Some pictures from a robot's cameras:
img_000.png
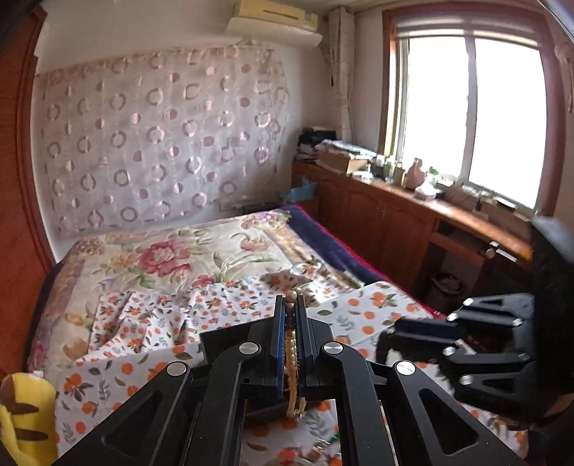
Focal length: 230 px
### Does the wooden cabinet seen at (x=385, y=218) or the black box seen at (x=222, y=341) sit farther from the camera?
The wooden cabinet, by depth.

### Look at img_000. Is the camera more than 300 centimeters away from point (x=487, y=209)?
no

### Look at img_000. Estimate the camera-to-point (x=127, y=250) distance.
I'd estimate 101.8 centimeters.

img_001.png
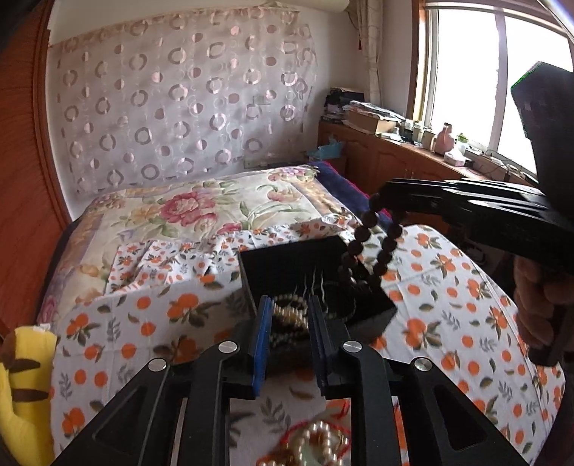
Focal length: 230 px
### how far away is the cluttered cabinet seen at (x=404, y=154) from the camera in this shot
Close to 136.9 centimeters.

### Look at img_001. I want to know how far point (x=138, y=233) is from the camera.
The depth is 83.4 centimeters.

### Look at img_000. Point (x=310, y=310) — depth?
Estimated at 40.6 centimeters.

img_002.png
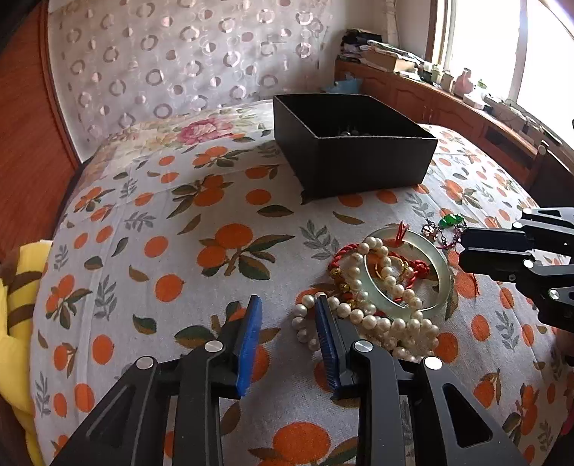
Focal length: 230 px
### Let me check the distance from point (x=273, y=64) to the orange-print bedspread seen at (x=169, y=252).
Somewhere around 210.8 centimeters.

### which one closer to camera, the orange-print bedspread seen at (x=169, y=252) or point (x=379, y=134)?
The orange-print bedspread seen at (x=169, y=252), it seems.

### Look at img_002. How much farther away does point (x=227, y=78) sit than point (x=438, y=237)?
It's 144.9 centimeters deeper.

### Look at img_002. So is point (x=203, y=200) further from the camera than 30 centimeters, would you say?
no

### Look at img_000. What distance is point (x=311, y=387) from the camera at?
Its depth is about 6.3 centimeters.

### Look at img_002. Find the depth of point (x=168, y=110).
That's 159.6 centimeters.

